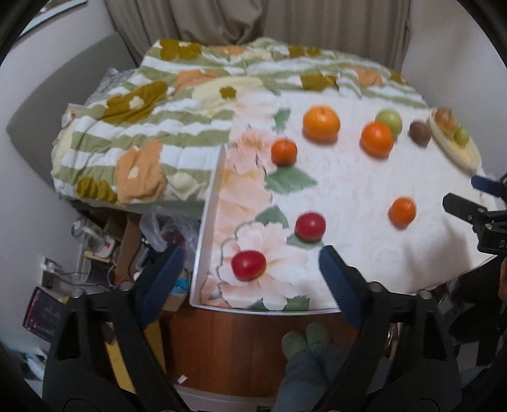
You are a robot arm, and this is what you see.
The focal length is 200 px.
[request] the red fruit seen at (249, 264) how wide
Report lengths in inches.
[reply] 1.4
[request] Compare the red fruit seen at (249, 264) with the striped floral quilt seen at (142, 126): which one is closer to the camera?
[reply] red fruit
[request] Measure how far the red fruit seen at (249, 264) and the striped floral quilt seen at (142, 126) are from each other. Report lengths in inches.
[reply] 28.0
